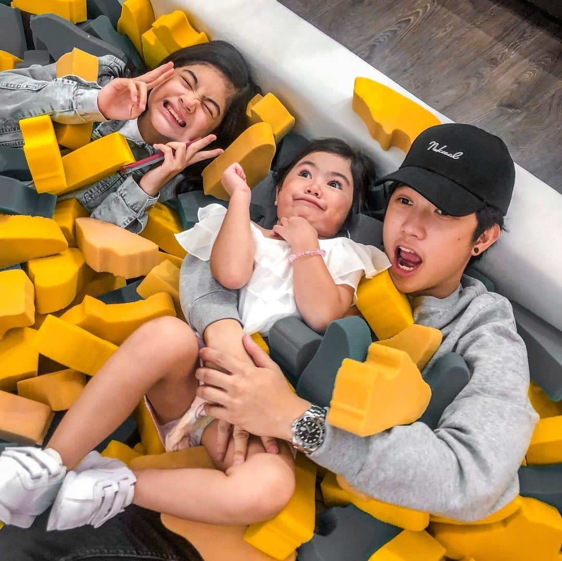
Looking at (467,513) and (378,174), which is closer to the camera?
(467,513)

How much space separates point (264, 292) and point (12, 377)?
1.64 feet

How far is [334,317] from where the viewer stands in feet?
3.44

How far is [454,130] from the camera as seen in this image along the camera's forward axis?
1074 millimetres

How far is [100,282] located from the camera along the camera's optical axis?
130cm

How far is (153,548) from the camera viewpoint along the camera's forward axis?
899 millimetres

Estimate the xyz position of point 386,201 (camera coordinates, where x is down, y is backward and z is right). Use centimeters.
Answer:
(-17, -125, 23)

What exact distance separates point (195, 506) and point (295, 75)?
3.24ft

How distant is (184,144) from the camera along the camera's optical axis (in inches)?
51.4

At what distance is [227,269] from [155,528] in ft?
1.46

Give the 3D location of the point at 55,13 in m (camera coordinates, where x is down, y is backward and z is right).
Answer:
(-0.70, -1.54, -0.59)

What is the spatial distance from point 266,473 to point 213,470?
84mm

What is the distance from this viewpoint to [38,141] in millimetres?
1159

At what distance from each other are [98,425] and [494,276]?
80 cm

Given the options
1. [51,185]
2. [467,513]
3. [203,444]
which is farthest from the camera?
[51,185]

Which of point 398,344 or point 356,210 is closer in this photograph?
point 398,344

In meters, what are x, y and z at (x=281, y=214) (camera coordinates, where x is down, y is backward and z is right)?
(-0.13, -1.18, 0.00)

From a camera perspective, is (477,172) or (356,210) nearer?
(477,172)

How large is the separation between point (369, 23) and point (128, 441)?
1431mm

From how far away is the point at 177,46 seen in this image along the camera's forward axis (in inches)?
58.2

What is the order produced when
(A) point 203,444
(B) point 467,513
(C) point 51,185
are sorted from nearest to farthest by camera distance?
(B) point 467,513
(A) point 203,444
(C) point 51,185

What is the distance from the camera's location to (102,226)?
1242 millimetres

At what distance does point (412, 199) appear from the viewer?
1074 mm
